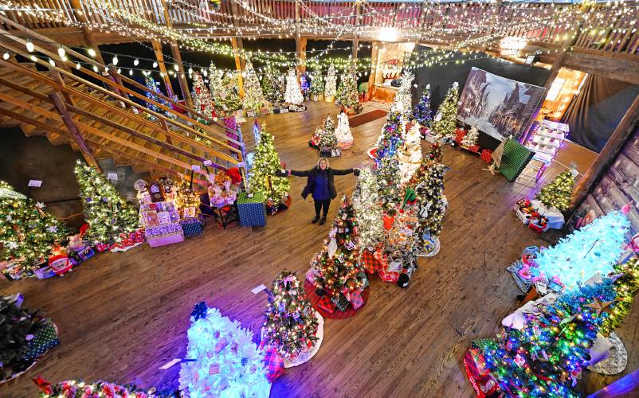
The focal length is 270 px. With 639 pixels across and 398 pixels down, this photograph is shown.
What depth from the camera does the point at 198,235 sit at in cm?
624

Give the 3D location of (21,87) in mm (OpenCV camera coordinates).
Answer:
(-5230, -1953, 4758)

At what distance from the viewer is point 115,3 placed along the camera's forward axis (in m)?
8.91

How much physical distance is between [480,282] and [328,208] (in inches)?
142

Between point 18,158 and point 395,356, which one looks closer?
point 395,356

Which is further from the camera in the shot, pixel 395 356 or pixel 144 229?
pixel 144 229

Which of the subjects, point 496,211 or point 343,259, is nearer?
point 343,259

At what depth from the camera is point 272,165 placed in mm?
6402

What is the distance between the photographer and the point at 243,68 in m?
12.5

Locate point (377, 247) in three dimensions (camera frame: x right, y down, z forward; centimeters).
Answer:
(112, 95, 524)

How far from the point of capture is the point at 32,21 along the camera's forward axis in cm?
745

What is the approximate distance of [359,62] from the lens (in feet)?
47.8

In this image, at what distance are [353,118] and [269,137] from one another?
760cm

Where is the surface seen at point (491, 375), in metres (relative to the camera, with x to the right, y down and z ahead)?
(2.30, 2.36, 3.62)

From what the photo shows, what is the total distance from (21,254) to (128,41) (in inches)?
309

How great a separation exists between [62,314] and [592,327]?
24.5 feet

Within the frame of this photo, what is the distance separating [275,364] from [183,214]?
12.9ft

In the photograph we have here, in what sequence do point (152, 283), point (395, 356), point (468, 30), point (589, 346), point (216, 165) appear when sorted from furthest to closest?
point (468, 30) → point (216, 165) → point (152, 283) → point (395, 356) → point (589, 346)

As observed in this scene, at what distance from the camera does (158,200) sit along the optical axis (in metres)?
6.52

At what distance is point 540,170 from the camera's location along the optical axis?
8805 mm

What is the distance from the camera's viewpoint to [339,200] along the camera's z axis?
24.4ft

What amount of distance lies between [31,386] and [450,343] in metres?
6.13

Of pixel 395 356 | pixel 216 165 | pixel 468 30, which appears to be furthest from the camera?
pixel 468 30
